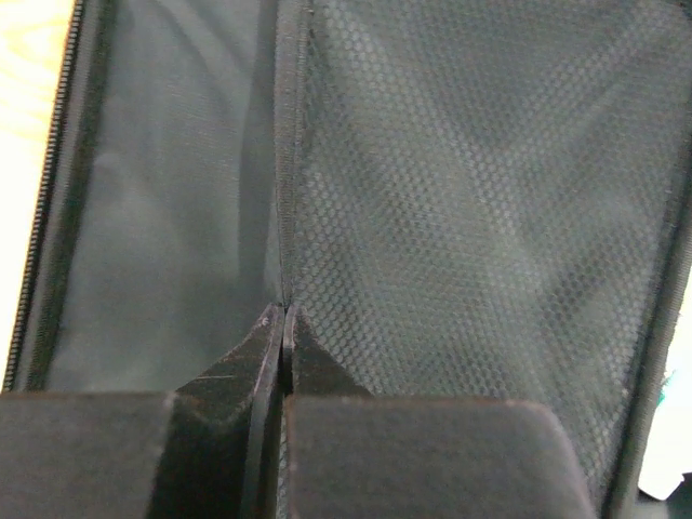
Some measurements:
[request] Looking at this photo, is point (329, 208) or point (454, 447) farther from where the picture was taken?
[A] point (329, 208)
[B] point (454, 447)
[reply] A
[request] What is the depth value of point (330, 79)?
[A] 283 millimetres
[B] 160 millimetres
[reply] B
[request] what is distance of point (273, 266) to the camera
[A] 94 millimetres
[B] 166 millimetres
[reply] B
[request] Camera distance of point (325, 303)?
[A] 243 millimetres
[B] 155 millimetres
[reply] B
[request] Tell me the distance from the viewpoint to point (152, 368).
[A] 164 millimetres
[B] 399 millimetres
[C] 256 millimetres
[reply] A
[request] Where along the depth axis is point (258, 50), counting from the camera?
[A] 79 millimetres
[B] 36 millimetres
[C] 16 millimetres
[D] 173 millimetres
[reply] D
